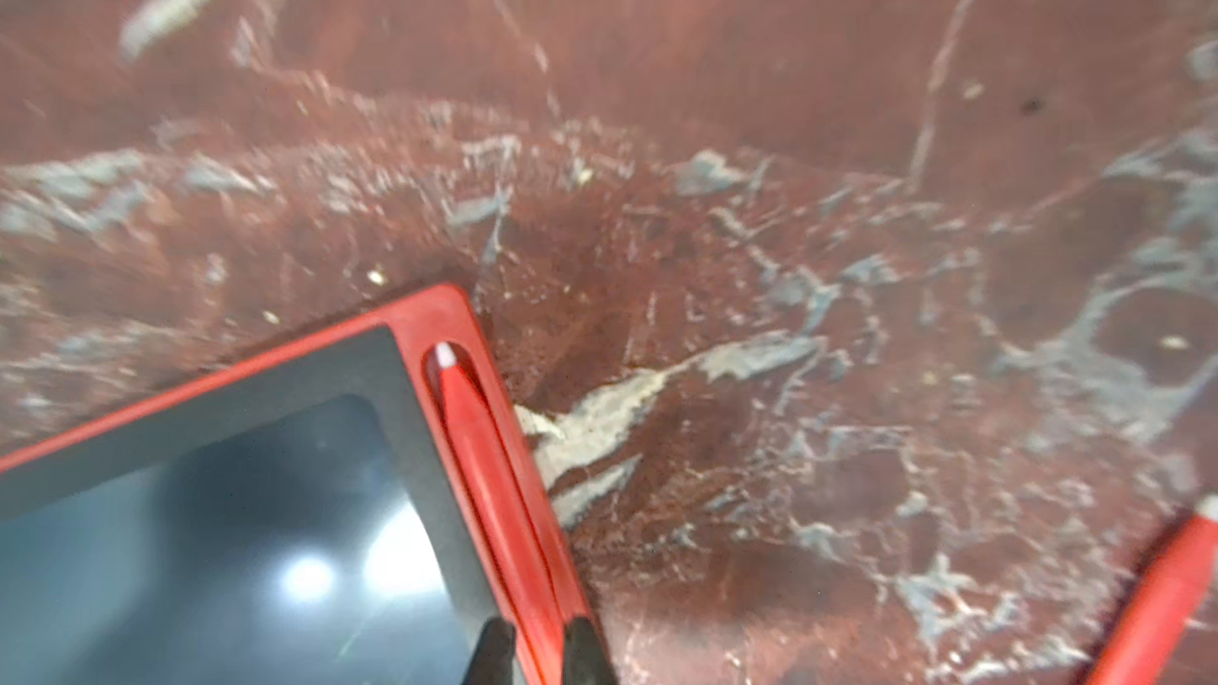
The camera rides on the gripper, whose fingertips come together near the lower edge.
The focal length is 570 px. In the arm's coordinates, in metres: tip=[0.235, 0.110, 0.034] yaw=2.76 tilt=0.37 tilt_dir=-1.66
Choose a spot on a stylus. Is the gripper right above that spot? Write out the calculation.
Stylus: pixel (482, 472)
Where the gripper would land: (546, 591)
Error right in the image ≈ -0.012 m
Error up in the image ≈ 0.023 m
Image right, in the arm's axes = (cos(yaw), sin(yaw)) = (cos(2.76), sin(2.76)) = (-0.928, 0.372)
Image up, in the arm's axes = (-sin(yaw), cos(yaw)) = (-0.372, -0.928)
Move = error right * image right + error up * image up = -0.012 * (-0.928, 0.372) + 0.023 * (-0.372, -0.928) = (0.003, -0.026) m
Target = tip + move = (0.235, 0.110) + (0.003, -0.026) = (0.238, 0.084) m
Length of the move = sqrt(0.003^2 + (-0.026)^2) = 0.026 m
Lined up (within 0.02 m)? 0.026 >= 0.02, so no
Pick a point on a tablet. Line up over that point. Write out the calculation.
Tablet: pixel (133, 594)
Where the gripper would land: (546, 591)
Error right in the image ≈ -0.090 m
Error up in the image ≈ -0.007 m
Image right, in the arm's axes = (cos(yaw), sin(yaw)) = (cos(2.76), sin(2.76)) = (-0.928, 0.372)
Image up, in the arm's axes = (-sin(yaw), cos(yaw)) = (-0.372, -0.928)
Move = error right * image right + error up * image up = -0.090 * (-0.928, 0.372) + (-0.007) * (-0.372, -0.928) = (0.086, -0.027) m
Target = tip + move = (0.235, 0.110) + (0.086, -0.027) = (0.321, 0.083) m
Length of the move = sqrt(0.086^2 + (-0.027)^2) = 0.090 m
Already lined up (within 0.02 m)? 0.090 >= 0.02, so no
